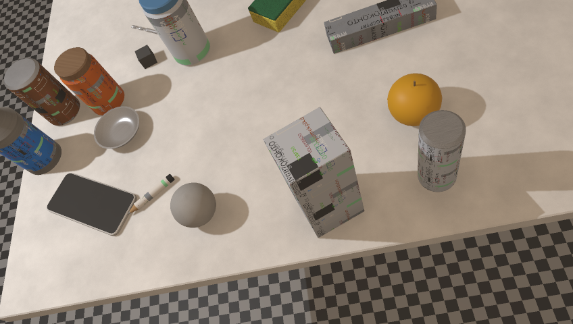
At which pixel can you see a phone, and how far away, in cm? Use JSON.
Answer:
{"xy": [92, 203], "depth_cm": 77.7}

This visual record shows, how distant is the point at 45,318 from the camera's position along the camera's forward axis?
1517 mm

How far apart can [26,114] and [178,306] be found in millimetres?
1114

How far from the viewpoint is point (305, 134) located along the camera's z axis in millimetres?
536

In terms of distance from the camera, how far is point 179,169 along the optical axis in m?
0.778

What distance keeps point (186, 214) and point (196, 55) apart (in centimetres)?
32.6

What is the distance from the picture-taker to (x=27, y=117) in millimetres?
1956

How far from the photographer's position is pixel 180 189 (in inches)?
27.03

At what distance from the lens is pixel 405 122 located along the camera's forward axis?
2.250 feet

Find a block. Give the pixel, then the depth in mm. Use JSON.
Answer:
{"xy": [146, 57], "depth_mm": 881}

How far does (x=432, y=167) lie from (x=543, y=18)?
359 mm

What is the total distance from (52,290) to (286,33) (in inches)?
22.71

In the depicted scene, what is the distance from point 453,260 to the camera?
51.79 inches

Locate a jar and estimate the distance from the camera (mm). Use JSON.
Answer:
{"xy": [88, 80], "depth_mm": 788}

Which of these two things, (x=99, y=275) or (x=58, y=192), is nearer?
(x=99, y=275)

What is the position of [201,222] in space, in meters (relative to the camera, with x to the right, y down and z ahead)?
(-0.122, 0.087, 0.685)

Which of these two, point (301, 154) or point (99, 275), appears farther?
point (99, 275)

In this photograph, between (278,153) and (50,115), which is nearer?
(278,153)

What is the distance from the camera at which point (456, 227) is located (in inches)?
24.96

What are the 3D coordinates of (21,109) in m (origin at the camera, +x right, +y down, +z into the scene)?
(-1.107, -0.222, 1.985)

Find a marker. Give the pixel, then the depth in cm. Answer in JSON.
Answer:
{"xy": [152, 193], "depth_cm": 75.5}
